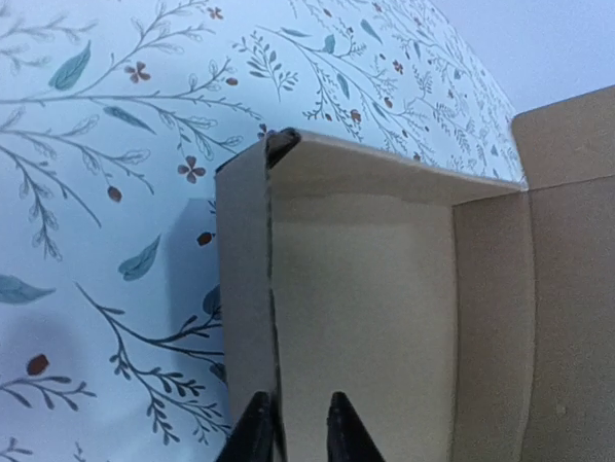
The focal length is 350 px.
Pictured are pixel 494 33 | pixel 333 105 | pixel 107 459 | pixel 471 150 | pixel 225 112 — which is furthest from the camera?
pixel 494 33

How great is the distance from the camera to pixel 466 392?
234mm

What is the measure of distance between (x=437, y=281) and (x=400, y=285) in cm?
4.0

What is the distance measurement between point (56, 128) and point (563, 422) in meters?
0.348

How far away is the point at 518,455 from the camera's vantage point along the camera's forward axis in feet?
0.636

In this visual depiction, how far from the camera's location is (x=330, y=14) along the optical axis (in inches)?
10.57

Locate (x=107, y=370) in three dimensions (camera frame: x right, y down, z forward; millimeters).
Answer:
(-87, 62, 128)

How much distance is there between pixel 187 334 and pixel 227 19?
19.6 cm

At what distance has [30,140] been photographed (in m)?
0.121

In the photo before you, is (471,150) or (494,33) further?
(494,33)

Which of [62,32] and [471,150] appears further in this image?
[471,150]

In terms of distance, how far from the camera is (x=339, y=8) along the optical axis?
280mm

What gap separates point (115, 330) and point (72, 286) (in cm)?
2.7

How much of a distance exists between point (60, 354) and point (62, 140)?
9.6 cm

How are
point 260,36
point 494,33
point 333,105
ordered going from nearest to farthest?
1. point 260,36
2. point 333,105
3. point 494,33

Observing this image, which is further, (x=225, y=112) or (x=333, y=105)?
(x=333, y=105)

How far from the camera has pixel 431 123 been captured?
0.332 m

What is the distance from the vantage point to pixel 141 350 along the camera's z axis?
0.139 meters

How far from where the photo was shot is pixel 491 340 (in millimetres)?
223

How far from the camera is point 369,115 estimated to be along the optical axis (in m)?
0.269

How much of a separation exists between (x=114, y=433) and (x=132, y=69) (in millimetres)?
180

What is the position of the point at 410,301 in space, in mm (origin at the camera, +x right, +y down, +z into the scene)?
(66, 46, 216)

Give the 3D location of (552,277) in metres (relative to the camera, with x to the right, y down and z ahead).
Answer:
(0.161, 0.030, 0.190)
